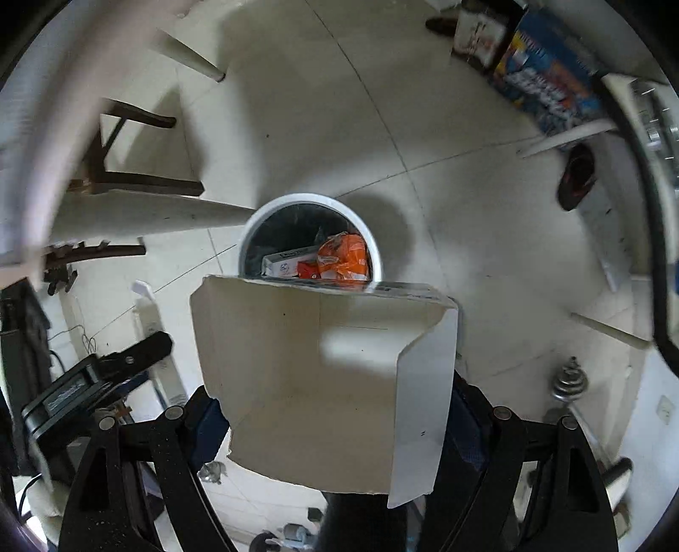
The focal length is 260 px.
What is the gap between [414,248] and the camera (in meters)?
0.618

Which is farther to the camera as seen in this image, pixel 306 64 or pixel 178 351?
pixel 178 351

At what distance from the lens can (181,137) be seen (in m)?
0.707

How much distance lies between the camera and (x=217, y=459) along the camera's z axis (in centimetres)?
101.3

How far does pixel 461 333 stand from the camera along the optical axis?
0.633m

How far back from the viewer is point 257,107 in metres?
0.628

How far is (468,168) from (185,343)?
43.08 inches

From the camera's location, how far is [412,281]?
2.089 feet

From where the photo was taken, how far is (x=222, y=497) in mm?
1134

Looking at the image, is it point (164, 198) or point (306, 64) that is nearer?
point (164, 198)

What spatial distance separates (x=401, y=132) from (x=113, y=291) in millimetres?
1410

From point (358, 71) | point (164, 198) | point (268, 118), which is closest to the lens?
point (164, 198)

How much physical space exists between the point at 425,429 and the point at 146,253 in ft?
3.688

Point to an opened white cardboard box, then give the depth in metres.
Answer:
[323,382], 0.154 metres

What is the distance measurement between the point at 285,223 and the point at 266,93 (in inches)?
19.91

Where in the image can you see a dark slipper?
(575,176)

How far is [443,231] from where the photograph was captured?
593 millimetres

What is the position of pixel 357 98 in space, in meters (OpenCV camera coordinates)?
(0.053, -0.510, 0.564)

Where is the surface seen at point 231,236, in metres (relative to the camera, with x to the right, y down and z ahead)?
(-0.318, -0.158, 0.730)

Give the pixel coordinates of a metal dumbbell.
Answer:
(571, 380)
